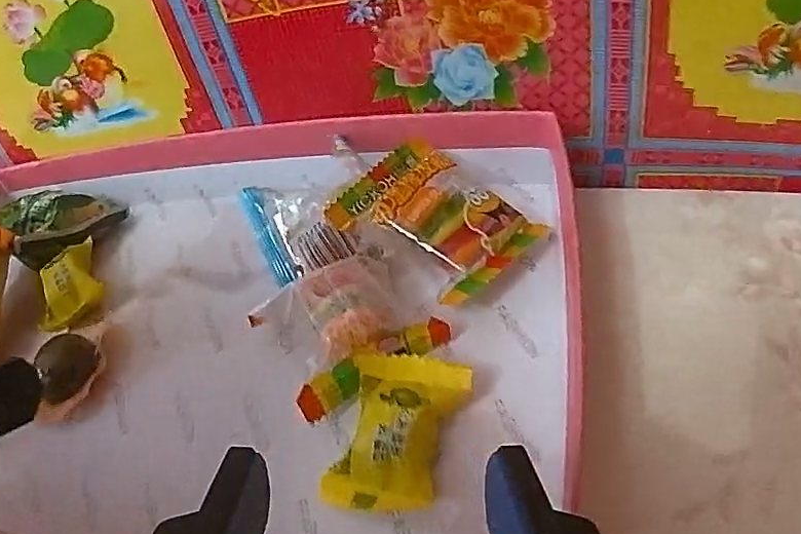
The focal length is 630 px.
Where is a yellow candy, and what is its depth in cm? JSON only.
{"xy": [394, 437], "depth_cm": 16.1}
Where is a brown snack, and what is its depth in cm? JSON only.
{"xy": [71, 373], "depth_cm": 20.7}
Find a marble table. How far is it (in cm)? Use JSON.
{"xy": [790, 432], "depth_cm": 15.1}
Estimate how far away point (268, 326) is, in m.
0.22
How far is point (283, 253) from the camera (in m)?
0.22
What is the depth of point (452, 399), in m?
0.17
